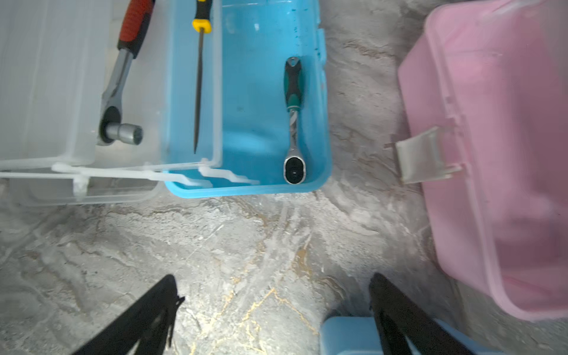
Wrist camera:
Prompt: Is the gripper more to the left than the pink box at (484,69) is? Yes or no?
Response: yes

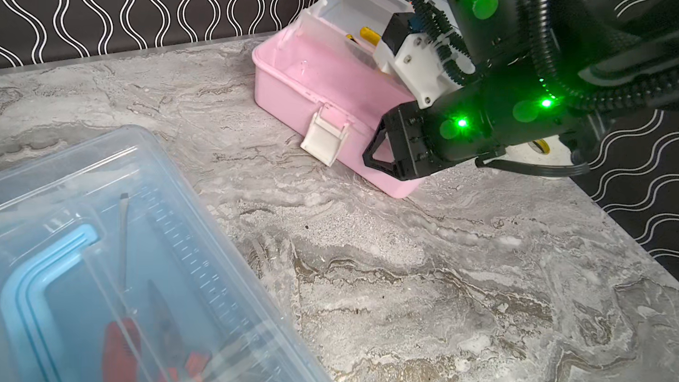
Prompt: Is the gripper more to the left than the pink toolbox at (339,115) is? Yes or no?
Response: yes

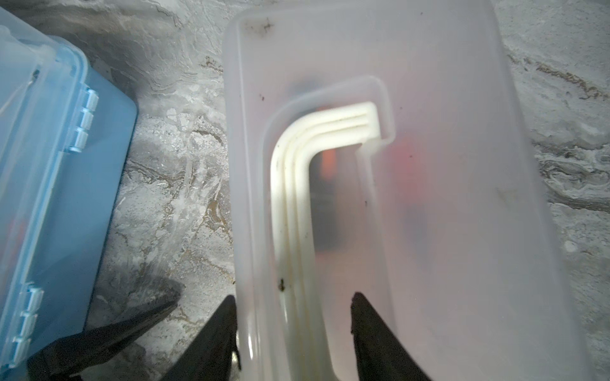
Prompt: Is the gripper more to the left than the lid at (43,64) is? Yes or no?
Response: no

